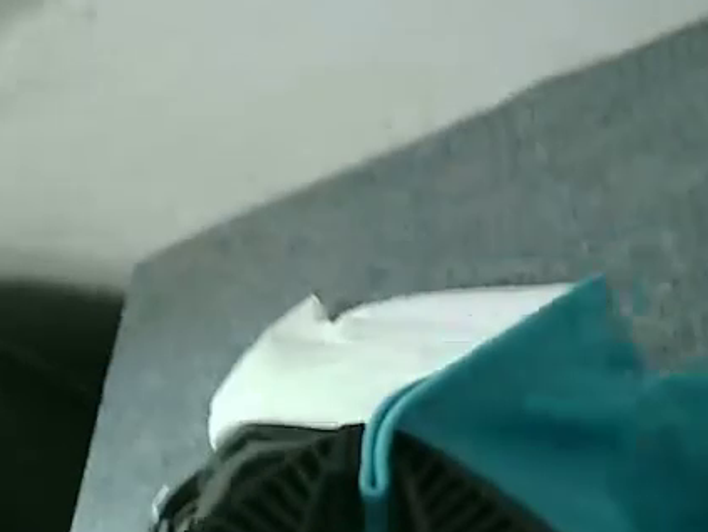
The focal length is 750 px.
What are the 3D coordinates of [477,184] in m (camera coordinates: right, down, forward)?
(0.080, -0.052, 0.485)

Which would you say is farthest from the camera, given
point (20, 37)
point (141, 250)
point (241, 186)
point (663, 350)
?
point (141, 250)

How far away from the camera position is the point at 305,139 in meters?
0.573

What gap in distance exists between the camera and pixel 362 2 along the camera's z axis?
0.473m

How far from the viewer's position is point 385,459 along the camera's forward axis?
0.123 m

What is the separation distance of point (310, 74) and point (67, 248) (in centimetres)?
33.4

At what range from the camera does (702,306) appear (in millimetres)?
348

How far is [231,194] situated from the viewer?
0.636 m

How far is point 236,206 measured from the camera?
2.119 feet

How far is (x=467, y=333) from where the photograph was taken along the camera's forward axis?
379mm

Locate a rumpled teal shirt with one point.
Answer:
(685, 484)

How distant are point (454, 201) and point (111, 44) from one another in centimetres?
24.8

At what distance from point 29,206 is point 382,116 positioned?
33.4 cm

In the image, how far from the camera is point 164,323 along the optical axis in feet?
2.027

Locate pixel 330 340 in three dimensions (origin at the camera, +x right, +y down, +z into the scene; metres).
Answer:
(-0.013, 0.043, 0.433)

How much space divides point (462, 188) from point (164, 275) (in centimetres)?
28.8

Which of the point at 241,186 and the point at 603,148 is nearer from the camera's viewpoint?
the point at 603,148

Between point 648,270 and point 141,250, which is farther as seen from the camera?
point 141,250
